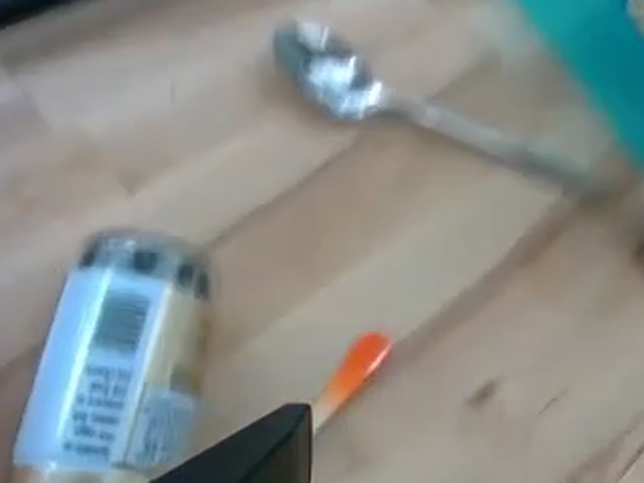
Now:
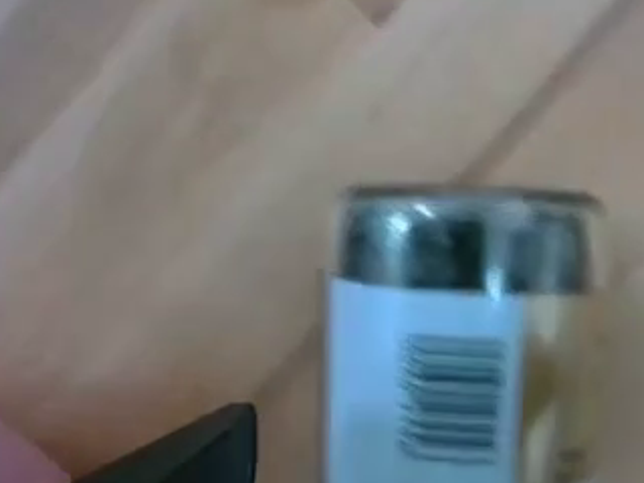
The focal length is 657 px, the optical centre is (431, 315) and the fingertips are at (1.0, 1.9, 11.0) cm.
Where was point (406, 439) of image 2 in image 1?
[90, 337]
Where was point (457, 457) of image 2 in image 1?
[114, 347]
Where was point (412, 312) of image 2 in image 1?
[112, 278]
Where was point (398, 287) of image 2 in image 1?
[108, 268]
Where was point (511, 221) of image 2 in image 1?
[171, 254]
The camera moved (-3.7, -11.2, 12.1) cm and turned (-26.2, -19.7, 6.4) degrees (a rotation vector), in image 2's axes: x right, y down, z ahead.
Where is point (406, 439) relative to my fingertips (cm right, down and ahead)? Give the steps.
In image 1: (90, 337)
Lens distortion: small
Without the rotation = (90, 337) rotated by (26.2, 19.7, -6.4) degrees = (317, 58)
Shift in y = 58 − 439 = -381 px
Pixels from centre = 58 − 315 = -257 px
Depth = (focal length × move down − pixels from centre × move ahead) ÷ shift = (657 × (-11.2) − (-257) × 12.1) ÷ (-381) = (-7358.4 − (-3109.7)) ÷ (-381) = -4248.7 ÷ (-381) = 11.2 cm
Right of the camera = (x − centre x) × depth ÷ focal length = (406 − 431) × 11.2 ÷ 657 = -0.4 cm
Down from the camera = (y − centre y) × depth ÷ focal length = (439 − 315) × 11.2 ÷ 657 = 2.1 cm
From the fingertips = (right, down, depth) − fingertips = (-0.4, 2.1, 11.2) − (1.0, 1.9, 11.0) = (-1.4, 0.2, 0.2) cm
Between the fingers? yes
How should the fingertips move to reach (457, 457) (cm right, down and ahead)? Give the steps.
In image 1: (114, 347)
Lens distortion: small
Without the rotation = (114, 347) rotated by (26.2, 19.7, -6.4) degrees = (340, 64)
Shift in y = 64 − 457 = -393 px
Pixels from centre = 64 − 315 = -251 px
Depth = (focal length × move down − pixels from centre × move ahead) ÷ shift = (657 × (-11.2) − (-251) × 12.1) ÷ (-393) = (-7358.4 − (-3037.1)) ÷ (-393) = -4321.3 ÷ (-393) = 11.0 cm
Right of the camera = (x − centre x) × depth ÷ focal length = (457 − 431) × 11.0 ÷ 657 = 0.4 cm
Down from the camera = (y − centre y) × depth ÷ focal length = (457 − 315) × 11.0 ÷ 657 = 2.4 cm
From the fingertips = (right, down, depth) − fingertips = (0.4, 2.4, 11.0) − (1.0, 1.9, 11.0) = (-0.6, 0.5, 0.0) cm
Between the fingers? yes
